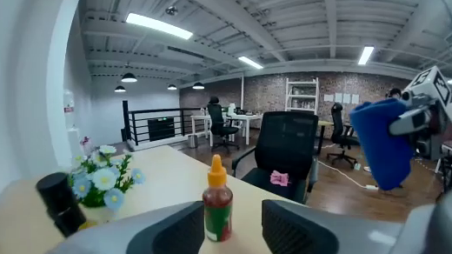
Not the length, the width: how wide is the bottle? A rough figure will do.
approximately 5 centimeters
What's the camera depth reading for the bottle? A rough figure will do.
approximately 20 centimeters
